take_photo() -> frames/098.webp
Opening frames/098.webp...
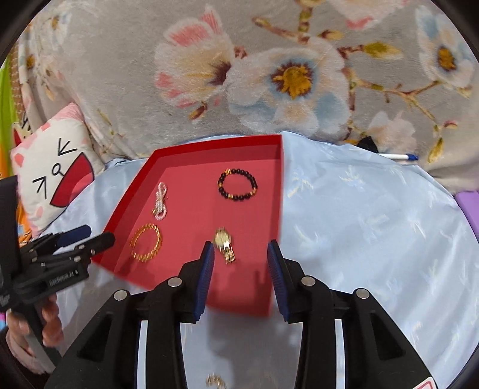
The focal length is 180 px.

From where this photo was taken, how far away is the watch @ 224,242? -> Approx. 8.4 inches
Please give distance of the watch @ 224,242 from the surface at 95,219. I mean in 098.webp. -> Approx. 12.2 inches
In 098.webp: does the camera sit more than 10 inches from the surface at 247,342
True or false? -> False
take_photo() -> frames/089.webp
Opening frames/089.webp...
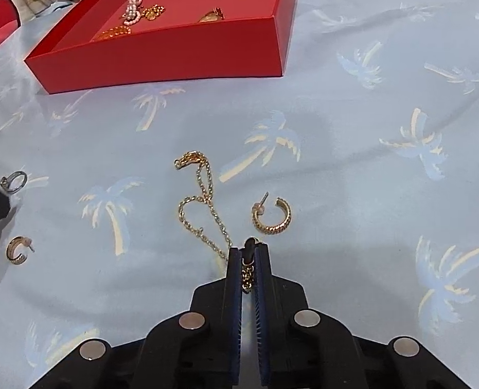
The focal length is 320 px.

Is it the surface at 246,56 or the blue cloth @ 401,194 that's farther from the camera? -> The surface at 246,56
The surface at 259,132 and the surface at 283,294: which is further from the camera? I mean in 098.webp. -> The surface at 259,132
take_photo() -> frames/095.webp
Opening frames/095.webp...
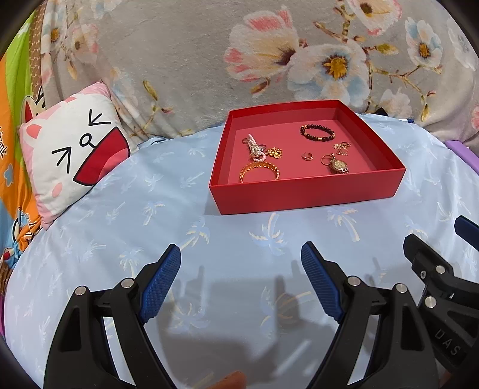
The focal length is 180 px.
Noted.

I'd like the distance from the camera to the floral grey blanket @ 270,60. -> Approx. 13.2 inches
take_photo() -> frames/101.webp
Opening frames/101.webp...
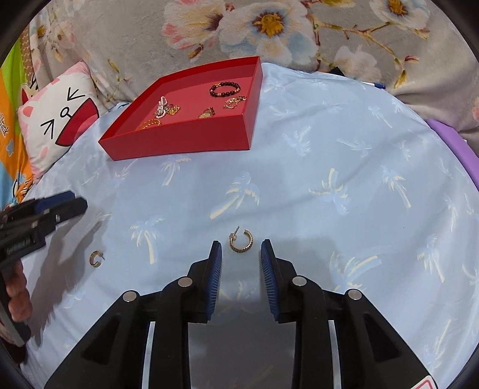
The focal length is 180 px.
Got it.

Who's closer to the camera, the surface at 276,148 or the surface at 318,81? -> The surface at 276,148
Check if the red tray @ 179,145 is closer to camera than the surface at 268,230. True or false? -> False
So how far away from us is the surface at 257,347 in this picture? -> Approx. 3.5 inches
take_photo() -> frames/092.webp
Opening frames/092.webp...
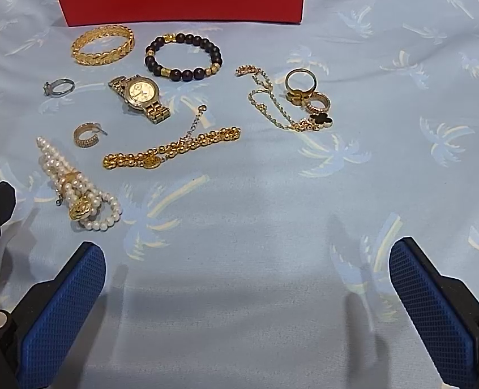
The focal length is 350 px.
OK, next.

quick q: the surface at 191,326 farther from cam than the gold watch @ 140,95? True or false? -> False
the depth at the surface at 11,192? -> Approx. 5.3 inches
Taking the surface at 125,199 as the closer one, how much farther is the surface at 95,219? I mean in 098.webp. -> Approx. 2.0 inches
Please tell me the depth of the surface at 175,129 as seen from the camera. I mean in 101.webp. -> Approx. 7.5 inches
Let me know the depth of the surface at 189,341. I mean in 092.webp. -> Approx. 5.0 inches
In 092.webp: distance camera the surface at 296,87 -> Approx. 9.0 inches
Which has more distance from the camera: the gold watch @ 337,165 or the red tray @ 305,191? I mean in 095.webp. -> The gold watch
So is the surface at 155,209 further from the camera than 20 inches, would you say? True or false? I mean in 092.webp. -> False
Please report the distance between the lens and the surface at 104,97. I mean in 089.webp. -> Approx. 9.4 inches
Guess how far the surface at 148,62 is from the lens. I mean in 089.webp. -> Approx. 8.6 inches
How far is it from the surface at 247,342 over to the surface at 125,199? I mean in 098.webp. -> Approx. 10.5 inches
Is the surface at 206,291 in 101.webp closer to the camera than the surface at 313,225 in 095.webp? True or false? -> True
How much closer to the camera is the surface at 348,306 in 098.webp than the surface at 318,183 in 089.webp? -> 3.6 inches
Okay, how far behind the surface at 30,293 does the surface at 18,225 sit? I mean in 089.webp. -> Approx. 1.2 inches
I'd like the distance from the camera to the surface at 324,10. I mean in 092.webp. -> Approx. 11.9 inches
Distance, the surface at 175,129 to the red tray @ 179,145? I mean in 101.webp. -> Approx. 1.1 inches
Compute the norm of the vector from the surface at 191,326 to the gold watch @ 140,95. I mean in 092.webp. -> Approx. 5.6 inches
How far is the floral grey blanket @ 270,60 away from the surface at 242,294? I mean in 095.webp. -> Approx. 17.4 inches
